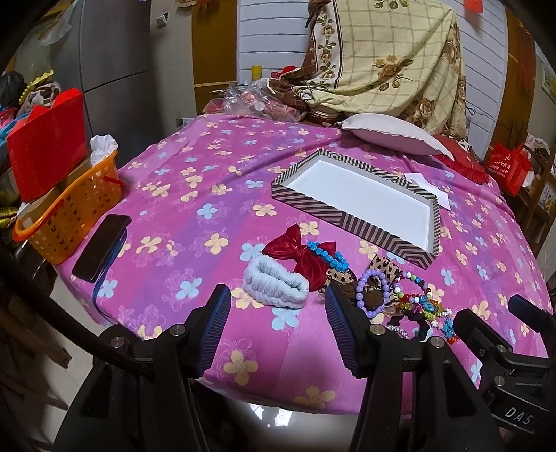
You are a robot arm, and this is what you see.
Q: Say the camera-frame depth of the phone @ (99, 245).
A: 29.9 centimeters
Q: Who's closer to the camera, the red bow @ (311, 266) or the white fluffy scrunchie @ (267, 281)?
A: the white fluffy scrunchie
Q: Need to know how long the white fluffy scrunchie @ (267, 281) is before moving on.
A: 7.7 centimeters
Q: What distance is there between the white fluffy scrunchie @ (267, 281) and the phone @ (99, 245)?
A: 33.2 centimeters
